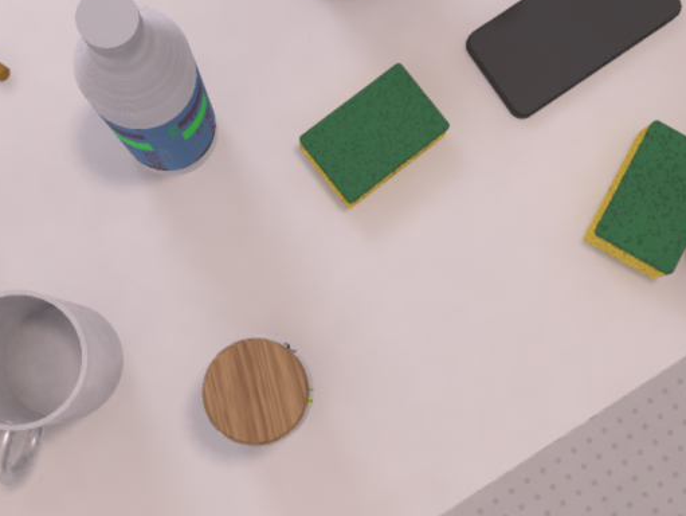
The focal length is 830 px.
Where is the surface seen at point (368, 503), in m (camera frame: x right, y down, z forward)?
(0.017, 0.166, 0.556)

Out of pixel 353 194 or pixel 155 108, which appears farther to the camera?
pixel 353 194

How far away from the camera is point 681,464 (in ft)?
3.92

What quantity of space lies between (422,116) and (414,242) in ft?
0.28

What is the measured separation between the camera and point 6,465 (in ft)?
1.57

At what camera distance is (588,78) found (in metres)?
0.60

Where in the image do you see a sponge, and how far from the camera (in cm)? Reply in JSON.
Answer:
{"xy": [373, 135], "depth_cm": 56.5}

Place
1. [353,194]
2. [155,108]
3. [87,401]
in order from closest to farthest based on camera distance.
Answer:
[155,108] < [87,401] < [353,194]

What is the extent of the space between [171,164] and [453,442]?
26.7 centimetres

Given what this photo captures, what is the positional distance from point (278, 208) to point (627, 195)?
0.24 meters

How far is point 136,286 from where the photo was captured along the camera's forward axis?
570mm

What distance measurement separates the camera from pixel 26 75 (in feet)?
1.93

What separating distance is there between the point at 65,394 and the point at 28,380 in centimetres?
2.6

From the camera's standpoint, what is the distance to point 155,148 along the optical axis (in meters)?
0.51

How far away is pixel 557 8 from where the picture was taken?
601 mm

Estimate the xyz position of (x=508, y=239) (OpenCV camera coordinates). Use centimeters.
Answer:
(11.7, -1.3, 58.4)

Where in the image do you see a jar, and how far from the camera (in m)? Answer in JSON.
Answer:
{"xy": [258, 391], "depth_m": 0.452}

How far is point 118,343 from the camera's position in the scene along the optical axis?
0.56 metres

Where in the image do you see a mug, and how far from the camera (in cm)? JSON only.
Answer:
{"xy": [30, 368], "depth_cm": 55.6}

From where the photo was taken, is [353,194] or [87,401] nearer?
[87,401]
